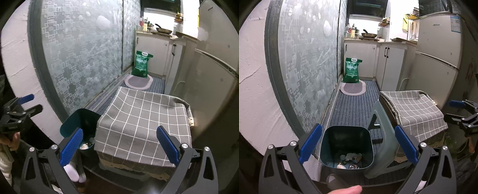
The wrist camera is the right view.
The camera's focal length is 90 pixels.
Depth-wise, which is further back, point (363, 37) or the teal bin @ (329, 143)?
point (363, 37)
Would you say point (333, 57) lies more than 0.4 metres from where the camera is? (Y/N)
Y.
